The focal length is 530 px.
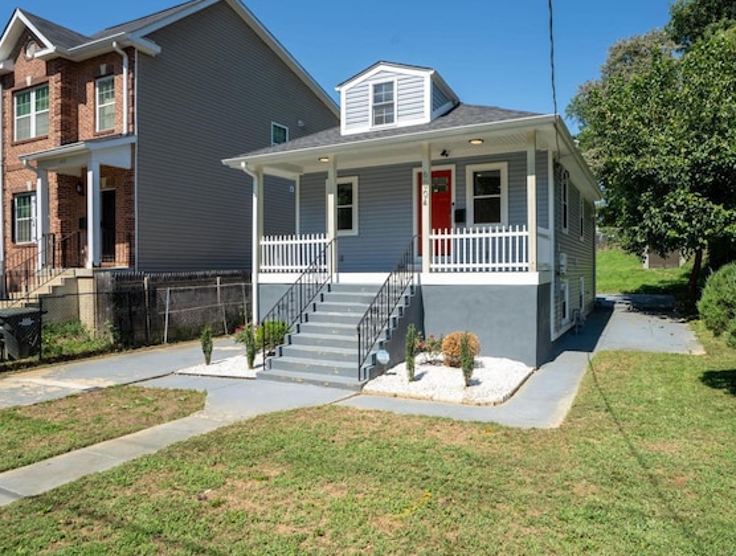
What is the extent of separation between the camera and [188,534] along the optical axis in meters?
3.48

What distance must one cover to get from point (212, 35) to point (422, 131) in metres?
10.5

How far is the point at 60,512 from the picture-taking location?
3840 mm

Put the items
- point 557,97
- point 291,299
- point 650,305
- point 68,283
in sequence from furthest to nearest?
point 650,305
point 68,283
point 291,299
point 557,97

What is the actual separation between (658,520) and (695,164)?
14223 millimetres

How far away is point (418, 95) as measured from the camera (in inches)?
479

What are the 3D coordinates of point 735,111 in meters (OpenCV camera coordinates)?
(10.59, -4.78, 15.11)

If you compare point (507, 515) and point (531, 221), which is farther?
point (531, 221)

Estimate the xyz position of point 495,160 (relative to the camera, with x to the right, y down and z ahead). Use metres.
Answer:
(2.83, -2.59, 11.69)

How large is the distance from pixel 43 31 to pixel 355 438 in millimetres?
16513

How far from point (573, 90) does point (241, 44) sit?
2188 centimetres

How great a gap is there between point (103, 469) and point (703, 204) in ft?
50.9

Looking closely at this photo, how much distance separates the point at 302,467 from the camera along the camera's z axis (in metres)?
4.63

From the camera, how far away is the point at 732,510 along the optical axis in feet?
12.0

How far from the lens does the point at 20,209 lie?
16894mm

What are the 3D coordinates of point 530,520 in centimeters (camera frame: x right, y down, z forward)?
(112, 168, 357)

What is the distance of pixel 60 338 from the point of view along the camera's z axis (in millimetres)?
12197

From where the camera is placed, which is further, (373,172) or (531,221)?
(373,172)

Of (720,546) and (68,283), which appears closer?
(720,546)

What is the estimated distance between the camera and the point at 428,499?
12.9 ft

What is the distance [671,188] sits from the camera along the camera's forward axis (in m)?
15.4

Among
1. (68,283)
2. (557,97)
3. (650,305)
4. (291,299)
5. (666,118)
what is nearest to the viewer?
(557,97)

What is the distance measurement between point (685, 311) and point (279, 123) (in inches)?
617
